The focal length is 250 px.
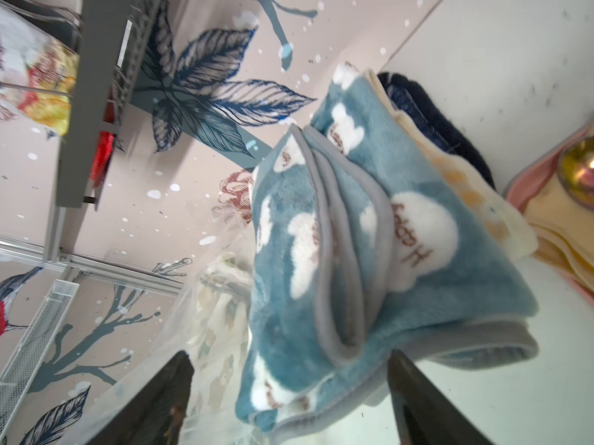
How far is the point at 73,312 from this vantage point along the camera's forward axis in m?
0.689

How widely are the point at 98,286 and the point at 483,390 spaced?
956mm

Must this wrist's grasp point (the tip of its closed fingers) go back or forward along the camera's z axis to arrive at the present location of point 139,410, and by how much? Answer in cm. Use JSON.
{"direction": "back", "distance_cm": 3.1}

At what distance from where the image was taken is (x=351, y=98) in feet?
0.871

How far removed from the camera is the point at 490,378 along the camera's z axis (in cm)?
20.1

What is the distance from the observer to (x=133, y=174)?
59.7cm

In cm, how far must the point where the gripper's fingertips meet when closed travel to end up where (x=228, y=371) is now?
40.7

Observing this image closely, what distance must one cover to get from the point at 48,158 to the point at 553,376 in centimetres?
84.8

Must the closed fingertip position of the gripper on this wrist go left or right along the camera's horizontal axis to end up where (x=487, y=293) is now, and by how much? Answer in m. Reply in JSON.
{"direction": "right", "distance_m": 0.093}

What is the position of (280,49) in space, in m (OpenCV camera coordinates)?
(-0.031, -0.301, 0.461)

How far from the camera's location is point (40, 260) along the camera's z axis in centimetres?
67.9

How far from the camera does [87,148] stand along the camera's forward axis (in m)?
0.356

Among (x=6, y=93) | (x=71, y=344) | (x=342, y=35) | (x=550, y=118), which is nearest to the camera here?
(x=550, y=118)

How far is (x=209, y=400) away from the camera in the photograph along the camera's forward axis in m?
0.441

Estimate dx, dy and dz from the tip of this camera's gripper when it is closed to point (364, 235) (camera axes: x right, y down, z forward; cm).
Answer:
(4.6, -4.2, 6.3)

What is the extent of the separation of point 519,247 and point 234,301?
44.3 cm

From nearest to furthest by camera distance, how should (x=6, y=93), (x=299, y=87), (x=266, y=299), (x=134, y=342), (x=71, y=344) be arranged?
(x=266, y=299), (x=6, y=93), (x=299, y=87), (x=71, y=344), (x=134, y=342)

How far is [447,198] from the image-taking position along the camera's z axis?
5.86 inches

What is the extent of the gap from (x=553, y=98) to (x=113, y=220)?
34.68 inches

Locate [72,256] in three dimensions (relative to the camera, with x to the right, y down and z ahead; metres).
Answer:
(-0.689, 0.098, 0.732)

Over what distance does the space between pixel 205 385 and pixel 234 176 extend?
0.435 metres

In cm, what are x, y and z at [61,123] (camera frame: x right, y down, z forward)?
(-33.1, -13.0, 33.2)

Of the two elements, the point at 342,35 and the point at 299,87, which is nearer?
the point at 342,35

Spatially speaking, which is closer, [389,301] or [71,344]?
[389,301]

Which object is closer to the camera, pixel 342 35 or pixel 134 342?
pixel 342 35

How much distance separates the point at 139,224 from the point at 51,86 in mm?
440

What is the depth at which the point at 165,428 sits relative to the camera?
79 mm
